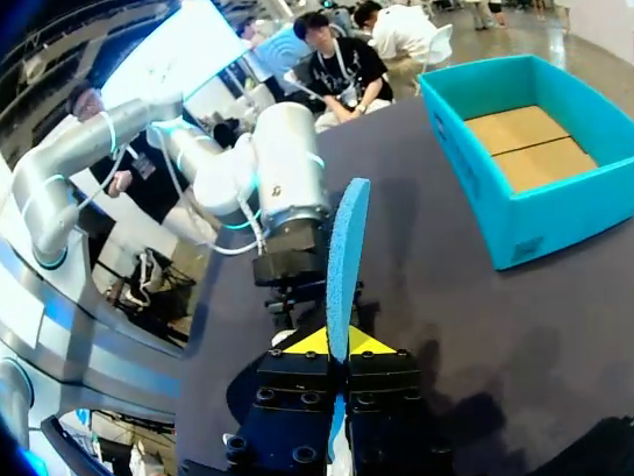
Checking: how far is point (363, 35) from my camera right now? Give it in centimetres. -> ~203.0 centimetres.
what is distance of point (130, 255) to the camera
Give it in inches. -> ~83.2 inches.
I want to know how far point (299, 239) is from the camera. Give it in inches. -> ~11.1 inches.
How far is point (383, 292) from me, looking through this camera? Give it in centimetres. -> ~33.3 centimetres.
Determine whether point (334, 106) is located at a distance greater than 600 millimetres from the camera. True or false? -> True.
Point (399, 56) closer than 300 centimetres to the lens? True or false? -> True.
